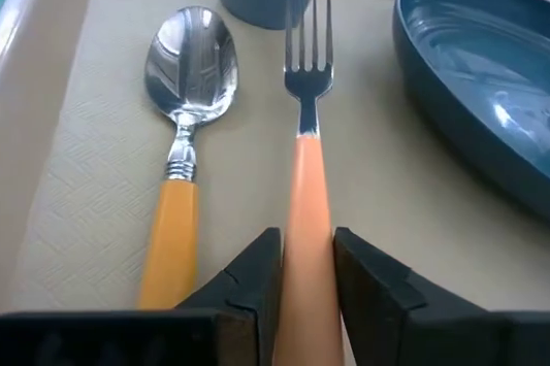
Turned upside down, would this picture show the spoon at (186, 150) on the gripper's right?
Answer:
Yes.
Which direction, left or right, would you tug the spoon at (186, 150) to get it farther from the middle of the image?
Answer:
Left.
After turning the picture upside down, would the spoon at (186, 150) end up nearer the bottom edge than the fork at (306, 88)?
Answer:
No.
